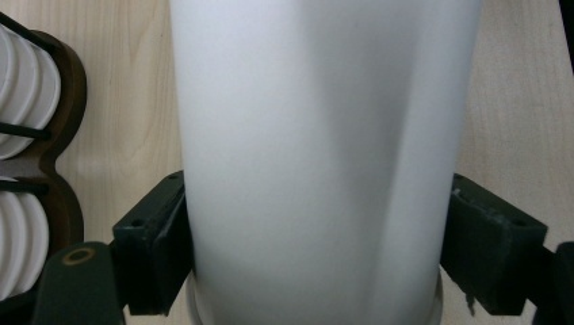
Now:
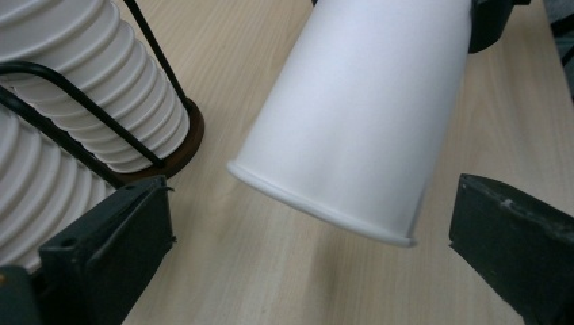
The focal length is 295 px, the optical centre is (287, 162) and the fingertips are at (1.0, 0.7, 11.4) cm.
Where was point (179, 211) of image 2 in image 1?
[93, 183]
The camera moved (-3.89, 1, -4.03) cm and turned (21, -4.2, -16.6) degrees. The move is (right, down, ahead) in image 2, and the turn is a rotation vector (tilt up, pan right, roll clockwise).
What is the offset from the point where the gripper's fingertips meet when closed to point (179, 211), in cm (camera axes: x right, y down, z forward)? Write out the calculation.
Same point in image 1: (93, 183)
Lens distortion: small
With the camera's turn undone = (93, 183) rotated by (-21, 4.2, 16.6) degrees = (99, 237)
Shift in x = 99 - 179 = -80 px
Pixels from centre = 99 - 287 = -188 px
Depth = (focal length · move right - pixels from centre · move ahead) / shift = (295 · (-3.89) - (-188) · (-4.03)) / (-80) = (-1147.55 - 757.64) / (-80) = -1905.19 / (-80) = 23.8 cm
Right of the camera = (x - centre x) · depth / focal length = (179 - 287) · 23.8 / 295 = -8.7 cm
Down from the camera = (y - centre y) · depth / focal length = (211 - 162) · 23.8 / 295 = 4.0 cm
From the fingertips = (right, down, depth) - fingertips = (-8.7, 4.0, 23.8) - (1.0, 0.7, 11.4) = (-9.7, 3.3, 12.4) cm
Between the fingers? no
